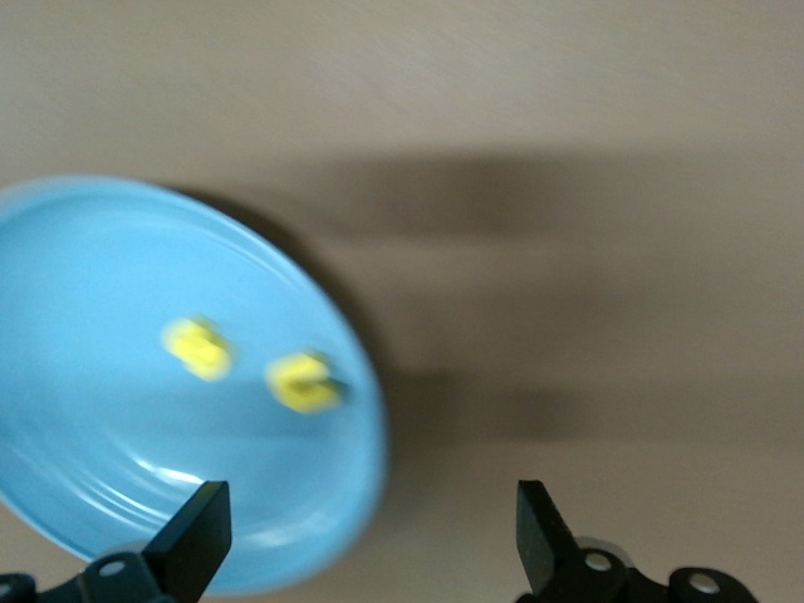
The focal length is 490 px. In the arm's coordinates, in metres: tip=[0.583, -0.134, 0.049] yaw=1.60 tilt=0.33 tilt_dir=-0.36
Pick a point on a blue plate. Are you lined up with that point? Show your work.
Blue plate: pixel (101, 478)
Spot straight below the gripper: (398, 400)
Error right in the image: about -0.150 m
Error up in the image: about -0.049 m
Image right, in the arm's axes = (cos(yaw), sin(yaw)) = (cos(1.60), sin(1.60)) = (-0.029, 1.000)
Image up, in the arm's axes = (-sin(yaw), cos(yaw)) = (-1.000, -0.029)
Move = error right * image right + error up * image up = -0.150 * (-0.029, 1.000) + (-0.049) * (-1.000, -0.029) = (0.053, -0.149) m
Goal = tip + move = (0.583, -0.134) + (0.053, -0.149) = (0.636, -0.283) m
Length of the move = sqrt(0.053^2 + (-0.149)^2) = 0.158 m
Lined up (within 0.02 m)? 0.158 >= 0.02, so no
